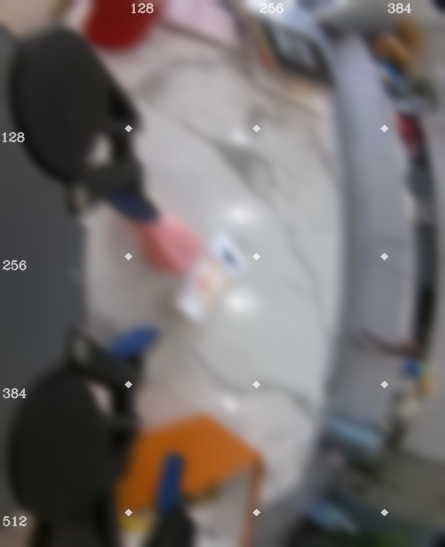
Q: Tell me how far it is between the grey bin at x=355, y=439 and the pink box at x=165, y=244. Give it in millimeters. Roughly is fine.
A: 1784 mm.
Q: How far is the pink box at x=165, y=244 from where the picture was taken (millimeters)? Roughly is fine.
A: 243 mm.
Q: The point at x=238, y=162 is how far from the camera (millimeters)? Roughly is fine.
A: 340 mm.
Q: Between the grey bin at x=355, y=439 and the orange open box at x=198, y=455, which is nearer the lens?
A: The orange open box.
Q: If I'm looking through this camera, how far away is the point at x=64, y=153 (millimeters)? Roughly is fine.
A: 49 mm.
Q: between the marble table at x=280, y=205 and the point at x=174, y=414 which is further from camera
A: The marble table at x=280, y=205.
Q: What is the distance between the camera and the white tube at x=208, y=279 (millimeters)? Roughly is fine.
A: 296 mm.
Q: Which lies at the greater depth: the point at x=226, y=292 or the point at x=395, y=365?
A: The point at x=395, y=365.
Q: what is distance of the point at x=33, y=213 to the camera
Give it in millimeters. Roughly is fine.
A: 43 mm.
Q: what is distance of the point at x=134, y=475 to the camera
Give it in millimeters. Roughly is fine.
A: 187 mm.
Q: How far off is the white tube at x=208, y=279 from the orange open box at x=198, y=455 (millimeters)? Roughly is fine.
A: 209 mm.
